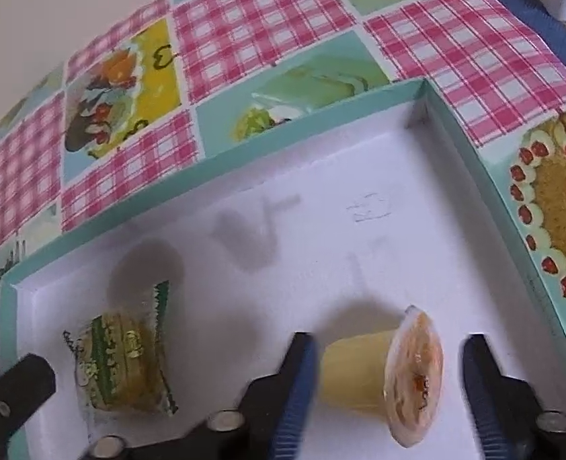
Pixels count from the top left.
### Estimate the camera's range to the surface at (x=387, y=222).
7.2 inches

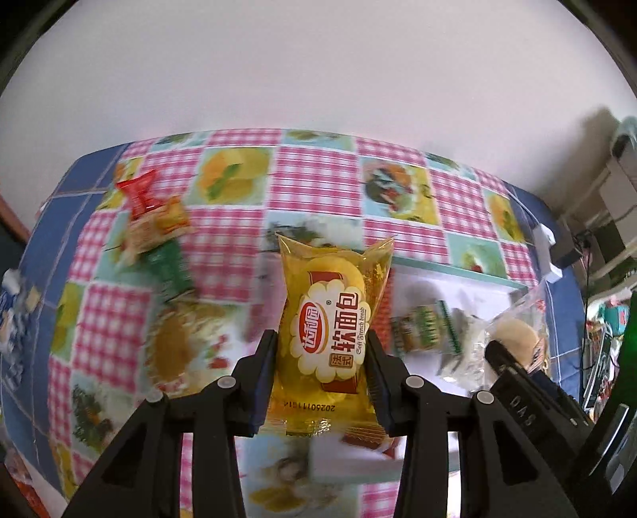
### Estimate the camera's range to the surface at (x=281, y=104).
12.6 inches

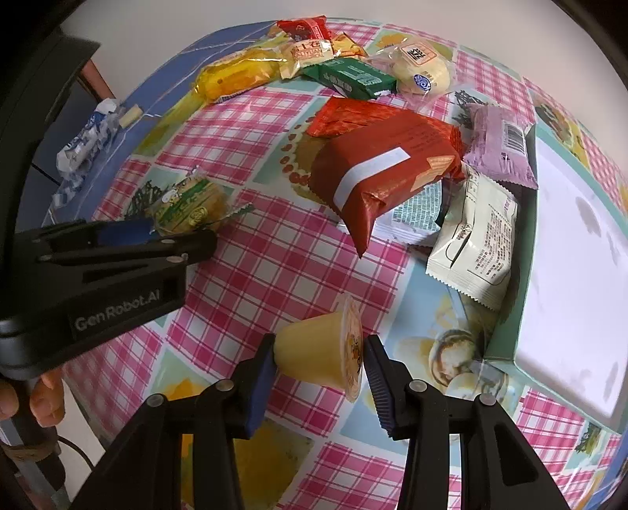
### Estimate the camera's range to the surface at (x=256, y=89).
9.3 inches

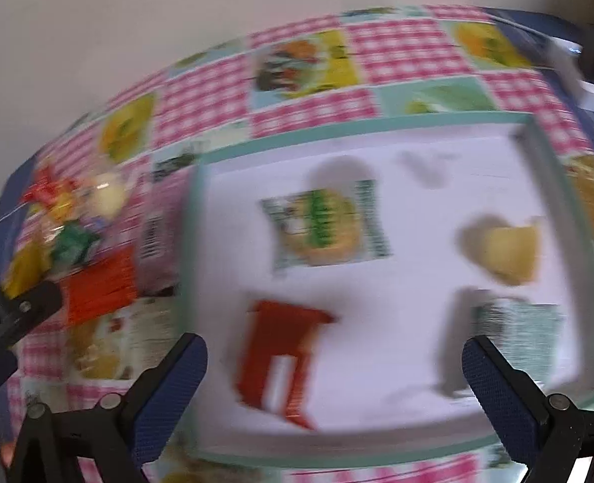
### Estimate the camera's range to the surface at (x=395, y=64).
11.0 inches

